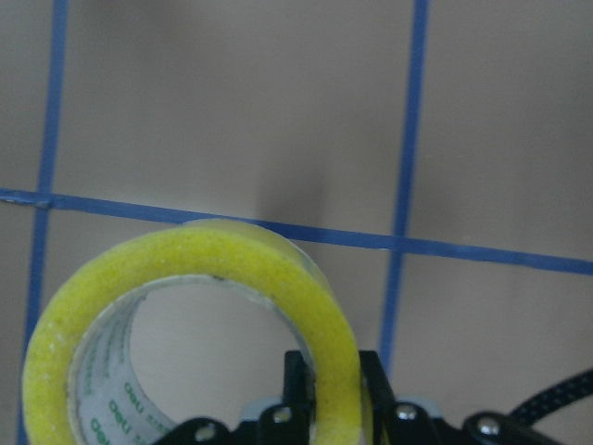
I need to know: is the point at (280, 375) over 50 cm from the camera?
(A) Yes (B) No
B
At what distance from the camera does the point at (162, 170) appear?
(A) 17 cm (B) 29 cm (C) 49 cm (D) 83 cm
B
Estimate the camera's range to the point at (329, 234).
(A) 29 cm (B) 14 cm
A
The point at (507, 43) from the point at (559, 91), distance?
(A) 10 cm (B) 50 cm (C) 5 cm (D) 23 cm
C
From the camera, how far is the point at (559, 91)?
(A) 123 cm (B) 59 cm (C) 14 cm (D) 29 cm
D
